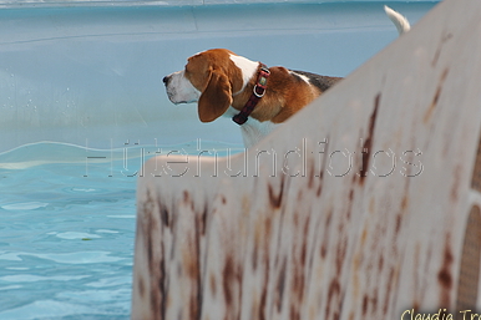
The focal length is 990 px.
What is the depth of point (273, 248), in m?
1.124
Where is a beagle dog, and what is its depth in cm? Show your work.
Position in the image: (248, 89)
Edges: (171, 98), (408, 29)
Apparent size = √((408 − 171)² + (98 − 29)²) = 247 px
Actual size ≈ 50.0 cm
Distance = focal length × actual size ÷ apparent size = 990 × 50.0 ÷ 247 = 200.4 cm
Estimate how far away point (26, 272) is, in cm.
178.4
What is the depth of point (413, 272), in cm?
104.6
